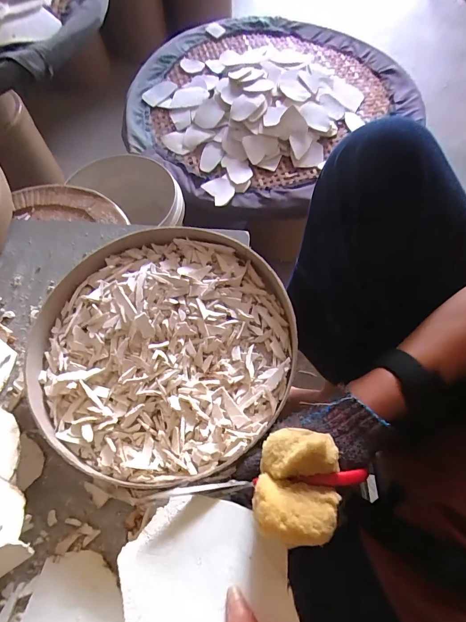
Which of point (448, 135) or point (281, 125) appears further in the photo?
point (448, 135)

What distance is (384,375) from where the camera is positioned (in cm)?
29.0

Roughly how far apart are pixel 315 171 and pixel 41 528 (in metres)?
0.850

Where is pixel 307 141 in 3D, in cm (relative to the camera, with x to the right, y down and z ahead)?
(18.5, -42.3, 83.4)

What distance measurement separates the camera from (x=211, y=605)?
0.249 meters

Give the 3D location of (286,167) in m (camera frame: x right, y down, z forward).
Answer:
(0.135, -0.360, 0.837)

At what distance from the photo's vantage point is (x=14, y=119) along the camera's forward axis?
991mm

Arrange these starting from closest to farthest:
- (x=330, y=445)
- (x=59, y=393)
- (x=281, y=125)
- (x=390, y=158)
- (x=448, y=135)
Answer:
1. (x=330, y=445)
2. (x=390, y=158)
3. (x=59, y=393)
4. (x=281, y=125)
5. (x=448, y=135)

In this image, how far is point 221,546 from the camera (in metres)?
0.266

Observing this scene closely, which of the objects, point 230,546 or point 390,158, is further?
point 390,158

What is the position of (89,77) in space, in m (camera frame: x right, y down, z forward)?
(-0.544, -0.885, 1.268)

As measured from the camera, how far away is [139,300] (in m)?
0.398

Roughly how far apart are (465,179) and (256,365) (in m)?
1.131

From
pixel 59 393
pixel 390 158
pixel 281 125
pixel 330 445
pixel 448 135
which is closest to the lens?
pixel 330 445

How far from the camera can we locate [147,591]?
249 mm

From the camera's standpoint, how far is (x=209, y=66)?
39.49 inches

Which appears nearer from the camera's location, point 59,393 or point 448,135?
point 59,393

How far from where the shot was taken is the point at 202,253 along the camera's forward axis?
451mm

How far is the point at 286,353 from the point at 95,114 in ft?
4.721

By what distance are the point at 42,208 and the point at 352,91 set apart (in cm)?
84.4

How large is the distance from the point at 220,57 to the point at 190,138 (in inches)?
12.80

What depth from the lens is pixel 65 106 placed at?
1.298m

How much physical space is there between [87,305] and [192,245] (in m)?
0.157
